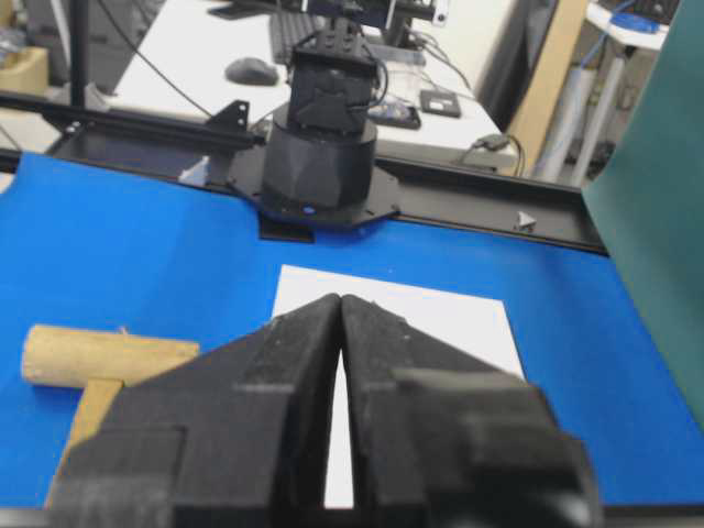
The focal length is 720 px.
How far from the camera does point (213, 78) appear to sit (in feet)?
3.808

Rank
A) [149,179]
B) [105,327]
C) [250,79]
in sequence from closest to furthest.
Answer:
[105,327] → [149,179] → [250,79]

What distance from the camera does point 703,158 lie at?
2.005 ft

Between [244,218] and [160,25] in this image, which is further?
[160,25]

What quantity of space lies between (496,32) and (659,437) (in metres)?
1.123

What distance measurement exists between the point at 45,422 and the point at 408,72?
40.32 inches

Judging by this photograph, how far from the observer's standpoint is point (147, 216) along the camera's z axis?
2.251 ft

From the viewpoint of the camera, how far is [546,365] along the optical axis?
1.987ft

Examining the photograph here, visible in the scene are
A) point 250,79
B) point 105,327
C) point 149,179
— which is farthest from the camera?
point 250,79

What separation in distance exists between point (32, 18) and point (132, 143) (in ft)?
6.618

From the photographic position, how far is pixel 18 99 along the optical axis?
829 mm

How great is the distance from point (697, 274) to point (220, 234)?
42.5 cm

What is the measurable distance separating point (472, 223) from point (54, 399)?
484mm

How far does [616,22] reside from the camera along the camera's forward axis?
151.7 centimetres

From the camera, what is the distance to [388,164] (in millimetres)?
870

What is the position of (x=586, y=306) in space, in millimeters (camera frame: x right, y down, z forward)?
(232, 31, 693)

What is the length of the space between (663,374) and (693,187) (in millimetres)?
166

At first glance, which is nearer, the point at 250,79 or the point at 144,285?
the point at 144,285

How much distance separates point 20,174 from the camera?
0.715 m

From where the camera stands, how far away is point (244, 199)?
731 millimetres

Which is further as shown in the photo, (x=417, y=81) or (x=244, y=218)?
(x=417, y=81)

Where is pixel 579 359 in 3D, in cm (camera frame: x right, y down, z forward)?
(20.1, 7.4, 62.0)

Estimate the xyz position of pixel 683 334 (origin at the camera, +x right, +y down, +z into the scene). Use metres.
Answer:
(0.286, 0.052, 0.608)
